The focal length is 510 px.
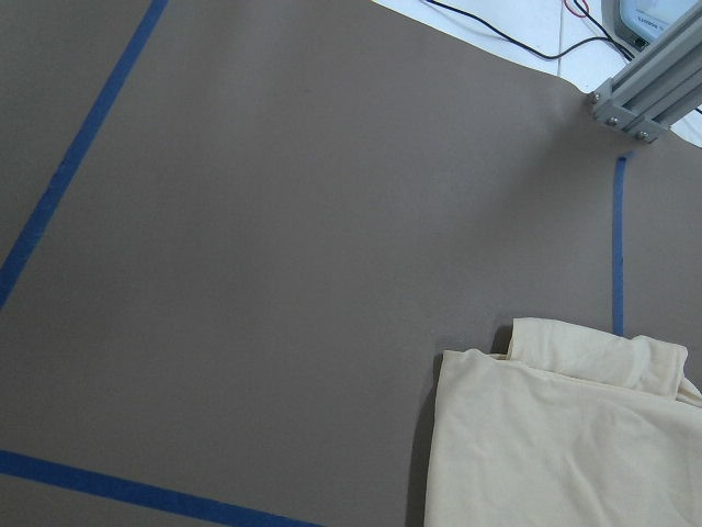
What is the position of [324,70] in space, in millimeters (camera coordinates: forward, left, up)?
(390, 21, 150)

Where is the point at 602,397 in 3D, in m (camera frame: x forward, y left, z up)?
(0.356, -0.175, -0.092)

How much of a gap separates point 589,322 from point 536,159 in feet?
0.46

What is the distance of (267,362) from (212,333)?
0.119 ft

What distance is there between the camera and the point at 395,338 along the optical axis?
0.33 m

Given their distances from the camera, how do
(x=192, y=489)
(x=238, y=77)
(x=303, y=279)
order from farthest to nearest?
(x=238, y=77) > (x=303, y=279) > (x=192, y=489)

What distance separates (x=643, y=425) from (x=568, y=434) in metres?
0.06

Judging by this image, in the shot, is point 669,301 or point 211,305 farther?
point 669,301

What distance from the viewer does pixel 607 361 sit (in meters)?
0.36

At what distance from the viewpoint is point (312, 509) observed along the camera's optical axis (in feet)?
0.91

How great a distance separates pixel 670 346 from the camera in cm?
39.1

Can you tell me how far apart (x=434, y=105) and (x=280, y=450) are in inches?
11.24

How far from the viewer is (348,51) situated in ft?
1.33

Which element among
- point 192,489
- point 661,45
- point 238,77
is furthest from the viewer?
point 661,45

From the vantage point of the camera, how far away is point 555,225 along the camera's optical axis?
406 millimetres

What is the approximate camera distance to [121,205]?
1.007 feet

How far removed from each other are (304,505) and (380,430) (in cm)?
6.0

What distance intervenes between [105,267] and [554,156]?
1.166 feet

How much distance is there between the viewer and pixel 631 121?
1.483ft

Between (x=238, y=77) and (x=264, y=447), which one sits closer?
(x=264, y=447)

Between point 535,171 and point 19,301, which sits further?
point 535,171

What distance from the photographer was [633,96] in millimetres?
431

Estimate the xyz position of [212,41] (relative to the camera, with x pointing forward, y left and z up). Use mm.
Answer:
(369, 101, 163)
